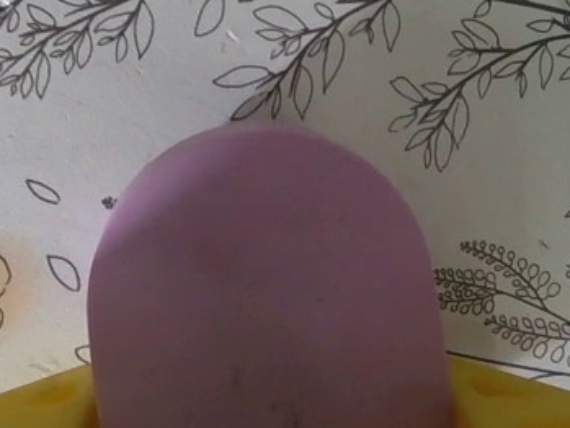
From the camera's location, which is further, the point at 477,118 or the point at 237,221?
the point at 477,118

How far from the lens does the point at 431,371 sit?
0.251 feet

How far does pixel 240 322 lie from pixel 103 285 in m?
0.02

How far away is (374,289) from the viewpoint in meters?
0.07

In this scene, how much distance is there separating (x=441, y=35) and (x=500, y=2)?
0.035ft

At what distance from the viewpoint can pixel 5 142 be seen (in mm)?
88

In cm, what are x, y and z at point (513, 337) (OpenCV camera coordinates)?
(3.6, 1.9, 10.4)

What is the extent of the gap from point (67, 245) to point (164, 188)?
0.03 m

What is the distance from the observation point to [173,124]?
9.1 centimetres

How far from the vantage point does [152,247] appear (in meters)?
0.07

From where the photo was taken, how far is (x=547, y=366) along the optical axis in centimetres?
10.6

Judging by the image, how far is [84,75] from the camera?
0.289ft

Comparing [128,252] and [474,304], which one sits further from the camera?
[474,304]

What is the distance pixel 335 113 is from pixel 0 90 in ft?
0.16

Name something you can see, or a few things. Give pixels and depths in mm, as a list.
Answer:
- shut lilac case (270,330): 71 mm

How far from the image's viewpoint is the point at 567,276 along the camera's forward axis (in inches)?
4.09

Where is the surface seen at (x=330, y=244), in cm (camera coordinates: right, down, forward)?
(0.5, 0.3, 7.1)
